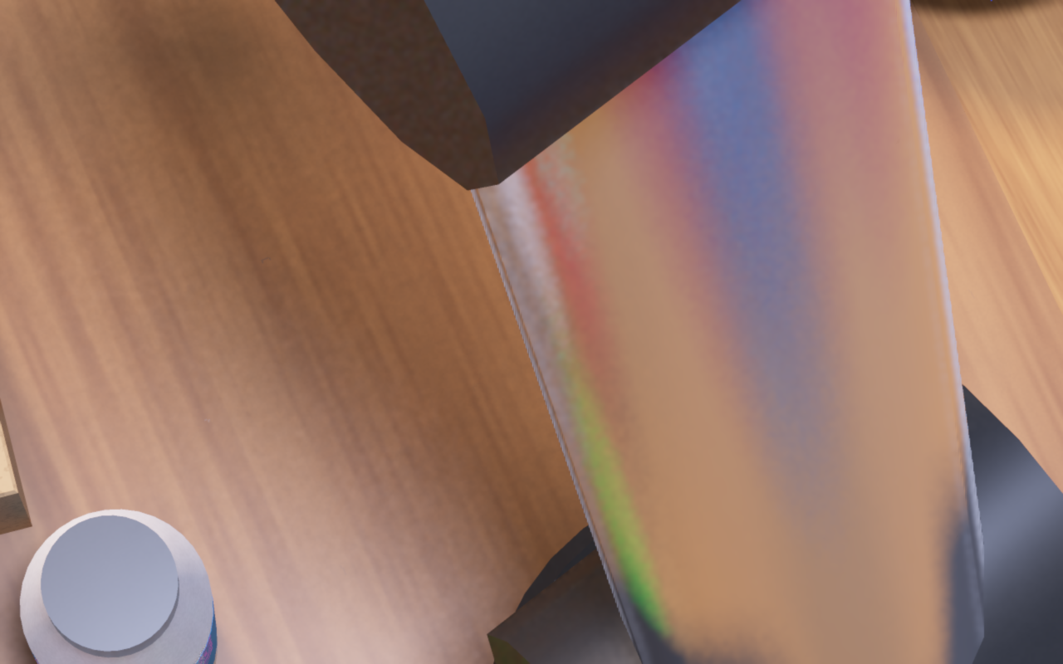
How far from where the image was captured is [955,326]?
40.89 inches

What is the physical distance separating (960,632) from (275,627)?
0.907ft

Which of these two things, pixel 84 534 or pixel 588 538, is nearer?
pixel 84 534

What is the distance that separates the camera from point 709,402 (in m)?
0.643

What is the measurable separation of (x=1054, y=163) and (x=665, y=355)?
17.20 inches

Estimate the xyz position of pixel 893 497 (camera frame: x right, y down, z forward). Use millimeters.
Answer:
(63, 29, 700)

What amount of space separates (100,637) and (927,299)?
283 mm

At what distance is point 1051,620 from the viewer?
2.635ft

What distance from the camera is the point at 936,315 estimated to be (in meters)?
0.671

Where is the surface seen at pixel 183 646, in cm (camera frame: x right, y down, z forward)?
(-7.9, 7.1, 91.6)

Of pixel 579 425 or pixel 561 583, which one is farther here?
pixel 561 583

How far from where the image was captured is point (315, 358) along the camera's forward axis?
1.027 m

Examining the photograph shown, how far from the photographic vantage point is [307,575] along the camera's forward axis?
1016mm

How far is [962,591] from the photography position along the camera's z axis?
0.767 meters

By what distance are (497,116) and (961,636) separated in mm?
309

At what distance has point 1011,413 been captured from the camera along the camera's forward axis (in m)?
1.035
